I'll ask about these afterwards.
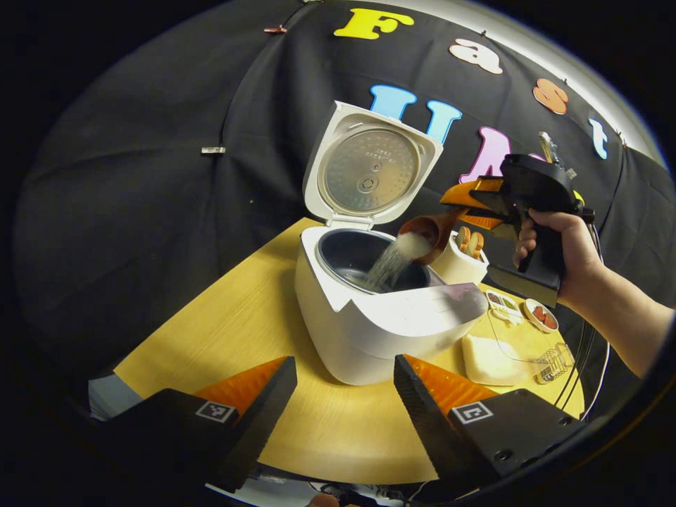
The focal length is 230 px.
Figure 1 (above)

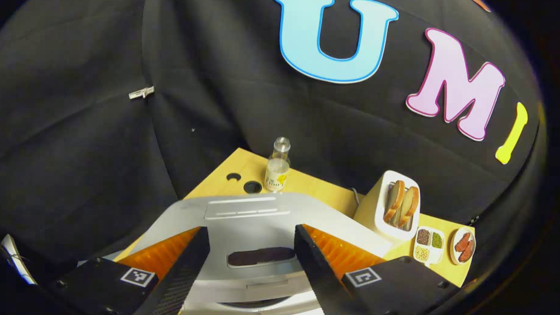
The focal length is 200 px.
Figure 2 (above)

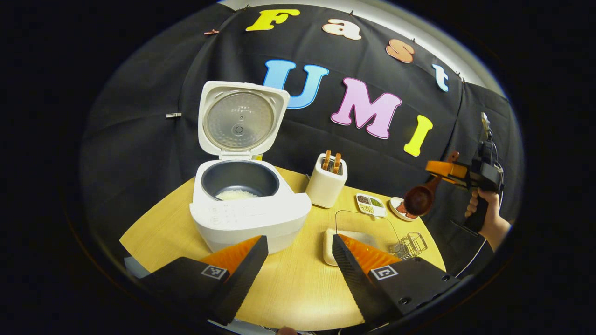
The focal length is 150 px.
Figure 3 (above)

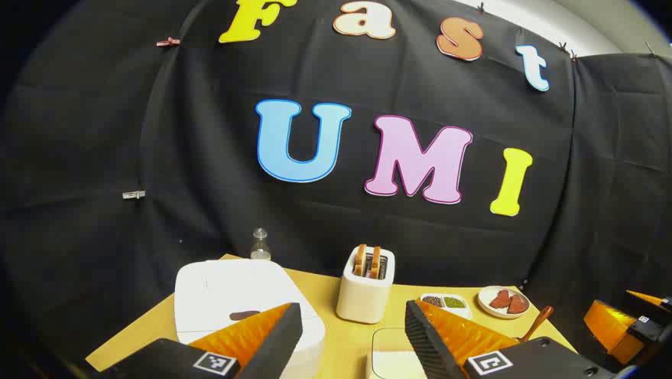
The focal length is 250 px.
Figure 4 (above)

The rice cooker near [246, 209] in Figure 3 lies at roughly 8.8 inches from the camera.
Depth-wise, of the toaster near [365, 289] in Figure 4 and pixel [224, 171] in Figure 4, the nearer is the toaster near [365, 289] in Figure 4.
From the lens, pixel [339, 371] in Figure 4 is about 14.7 inches away.
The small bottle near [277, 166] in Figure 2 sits 19.4 inches from the camera.
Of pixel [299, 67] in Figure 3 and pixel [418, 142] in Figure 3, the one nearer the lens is pixel [299, 67] in Figure 3.
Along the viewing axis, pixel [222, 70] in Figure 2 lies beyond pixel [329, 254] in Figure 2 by 16.4 inches.
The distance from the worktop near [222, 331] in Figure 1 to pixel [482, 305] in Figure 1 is 15.8 inches.
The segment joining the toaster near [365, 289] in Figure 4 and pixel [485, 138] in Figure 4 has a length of 27.4 inches.
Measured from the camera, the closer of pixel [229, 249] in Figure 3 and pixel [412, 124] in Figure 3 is pixel [229, 249] in Figure 3.
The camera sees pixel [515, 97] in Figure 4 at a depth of 27.0 inches.
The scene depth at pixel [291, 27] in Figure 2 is 16.1 inches.
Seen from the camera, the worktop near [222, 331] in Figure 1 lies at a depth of 12.5 inches.
